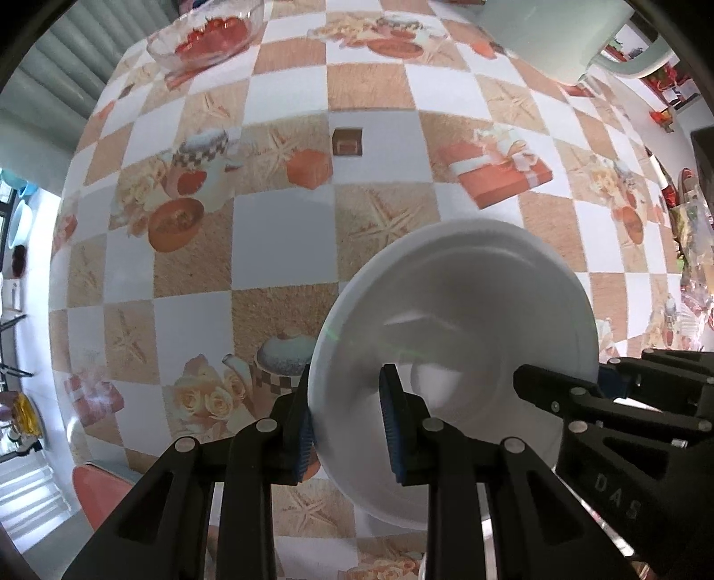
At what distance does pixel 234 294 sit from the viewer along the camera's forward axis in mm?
161

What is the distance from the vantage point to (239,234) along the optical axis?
0.533 feet

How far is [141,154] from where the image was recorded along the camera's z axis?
0.166m

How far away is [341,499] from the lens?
15.5 cm

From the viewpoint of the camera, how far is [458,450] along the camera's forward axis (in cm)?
6.4

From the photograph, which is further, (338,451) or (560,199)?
(560,199)

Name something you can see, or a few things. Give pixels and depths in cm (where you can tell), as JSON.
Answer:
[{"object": "white pitcher", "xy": [557, 31]}, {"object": "checkered tablecloth", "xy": [277, 232], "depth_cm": 16.3}, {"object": "glass bowl", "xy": [205, 35]}, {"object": "white bowl", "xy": [469, 312], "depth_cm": 13.2}]

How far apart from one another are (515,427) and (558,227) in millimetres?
153

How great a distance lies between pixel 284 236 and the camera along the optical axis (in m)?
0.162

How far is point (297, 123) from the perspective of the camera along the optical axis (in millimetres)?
167

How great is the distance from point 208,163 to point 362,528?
0.969 feet

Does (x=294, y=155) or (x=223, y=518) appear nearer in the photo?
(x=223, y=518)

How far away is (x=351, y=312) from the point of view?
9.5 cm

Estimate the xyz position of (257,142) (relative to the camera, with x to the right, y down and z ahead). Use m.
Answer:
(-0.070, -0.118, 0.166)

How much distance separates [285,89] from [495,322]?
0.231 meters

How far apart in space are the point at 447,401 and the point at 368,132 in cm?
18.1

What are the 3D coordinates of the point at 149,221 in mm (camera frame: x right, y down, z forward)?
(-158, -65, 162)

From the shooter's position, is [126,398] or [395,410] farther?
[126,398]
